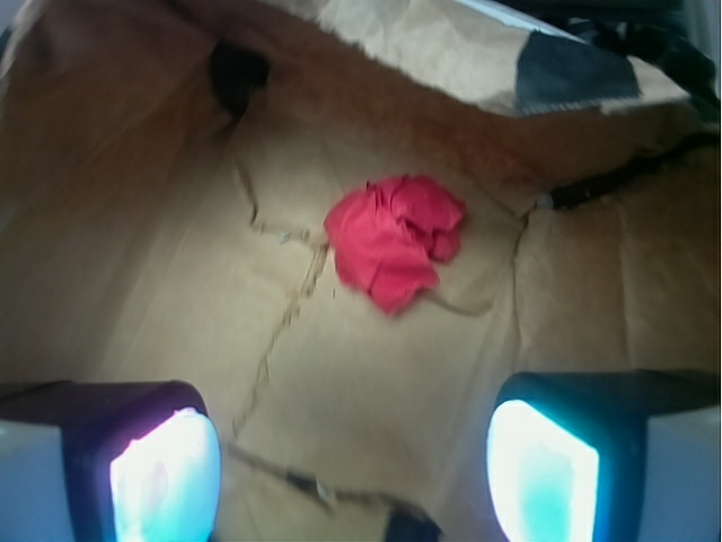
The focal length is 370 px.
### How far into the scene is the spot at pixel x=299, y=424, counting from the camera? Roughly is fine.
Roughly 166 mm.

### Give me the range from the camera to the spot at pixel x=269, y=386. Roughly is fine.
Roughly 169 mm.

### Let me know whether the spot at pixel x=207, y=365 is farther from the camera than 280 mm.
No.

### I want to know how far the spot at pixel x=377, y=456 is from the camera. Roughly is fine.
Roughly 164 mm.

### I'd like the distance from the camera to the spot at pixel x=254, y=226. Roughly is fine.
Roughly 180 mm.

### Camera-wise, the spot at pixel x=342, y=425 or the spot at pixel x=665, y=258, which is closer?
The spot at pixel x=665, y=258.

